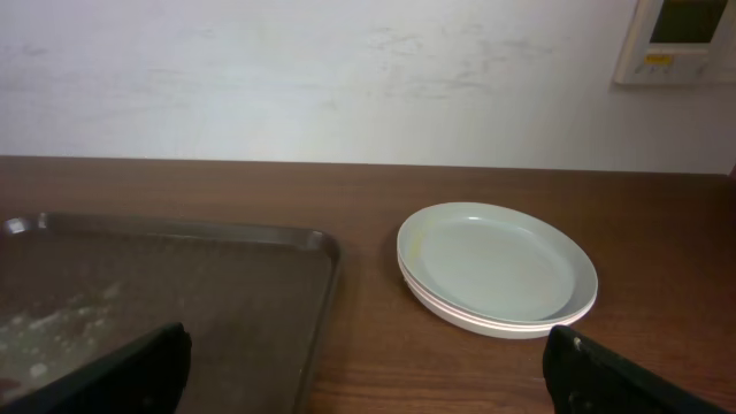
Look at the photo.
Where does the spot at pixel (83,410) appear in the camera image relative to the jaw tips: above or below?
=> below
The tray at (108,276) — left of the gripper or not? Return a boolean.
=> true
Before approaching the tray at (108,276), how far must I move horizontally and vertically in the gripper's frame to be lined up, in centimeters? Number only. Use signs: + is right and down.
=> -25.7, 14.6
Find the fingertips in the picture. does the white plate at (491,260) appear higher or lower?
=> higher
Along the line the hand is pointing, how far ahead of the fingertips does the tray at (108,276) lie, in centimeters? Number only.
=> 23.2
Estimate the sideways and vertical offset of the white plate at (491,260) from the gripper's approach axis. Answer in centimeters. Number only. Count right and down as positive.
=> 13.1, 14.3
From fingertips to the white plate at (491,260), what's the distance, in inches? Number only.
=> 12.8
